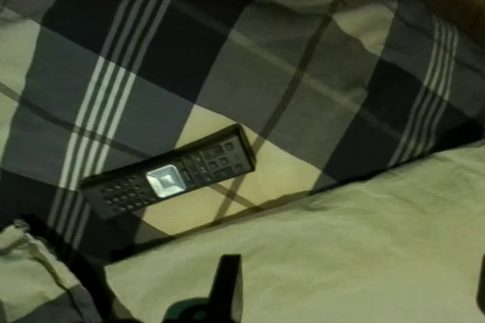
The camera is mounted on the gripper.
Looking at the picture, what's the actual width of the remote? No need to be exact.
47 mm
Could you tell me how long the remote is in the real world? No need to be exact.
189 mm
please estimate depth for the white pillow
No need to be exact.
469 mm
